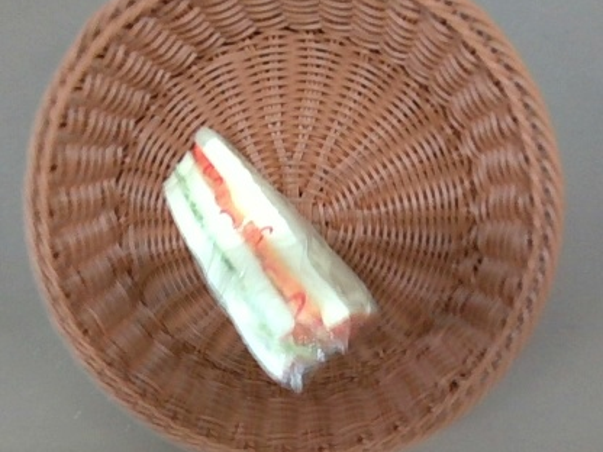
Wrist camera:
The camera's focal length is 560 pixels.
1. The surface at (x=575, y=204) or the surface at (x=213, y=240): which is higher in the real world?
the surface at (x=213, y=240)
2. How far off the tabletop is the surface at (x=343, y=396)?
about 2.3 centimeters
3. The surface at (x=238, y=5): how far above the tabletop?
about 3.1 centimeters
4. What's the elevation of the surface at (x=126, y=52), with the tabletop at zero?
about 3.9 centimeters
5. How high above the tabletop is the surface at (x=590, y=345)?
about 0.0 centimeters
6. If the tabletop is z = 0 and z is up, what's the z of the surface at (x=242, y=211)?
about 7.9 centimeters
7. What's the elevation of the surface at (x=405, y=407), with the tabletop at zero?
about 4.0 centimeters
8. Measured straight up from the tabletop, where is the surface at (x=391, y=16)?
about 3.9 centimeters
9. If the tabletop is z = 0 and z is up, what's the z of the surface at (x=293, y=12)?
about 2.2 centimeters
